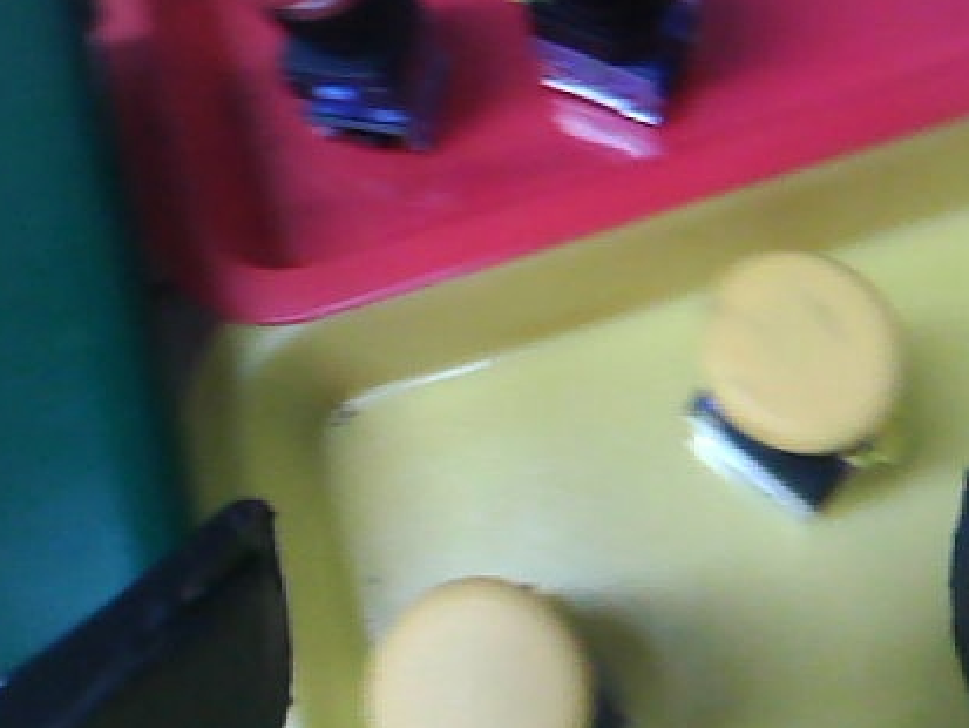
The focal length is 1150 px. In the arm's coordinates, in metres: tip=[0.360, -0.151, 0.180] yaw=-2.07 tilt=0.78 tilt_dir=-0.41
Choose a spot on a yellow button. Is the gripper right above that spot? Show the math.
Yellow button: at (479, 696)
Where the gripper would land: (698, 690)
Error right in the image ≈ -0.034 m
Error up in the image ≈ -0.005 m
Image right, in the arm's axes = (cos(yaw), sin(yaw)) = (cos(-2.07), sin(-2.07)) = (-0.479, -0.878)
Image up, in the arm's axes = (-sin(yaw), cos(yaw)) = (0.878, -0.479)
Move = error right × image right + error up × image up = -0.034 × (-0.479, -0.878) + (-0.005) × (0.878, -0.479) = (0.012, 0.032) m
Target = tip + move = (0.360, -0.151) + (0.012, 0.032) = (0.372, -0.119) m
Distance to move = √(0.012² + 0.032²) = 0.034 m
Lined up (within 0.02 m)? 0.034 ≥ 0.02, so no
